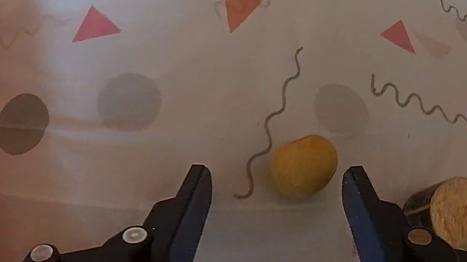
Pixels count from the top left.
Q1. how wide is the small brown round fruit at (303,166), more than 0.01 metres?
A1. Yes.

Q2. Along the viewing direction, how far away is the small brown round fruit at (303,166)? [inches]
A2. Approx. 4.8 inches.

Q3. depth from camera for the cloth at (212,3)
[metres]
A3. Approx. 0.178 metres.

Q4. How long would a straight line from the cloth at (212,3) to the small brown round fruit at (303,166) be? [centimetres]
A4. Approx. 10.6 centimetres.

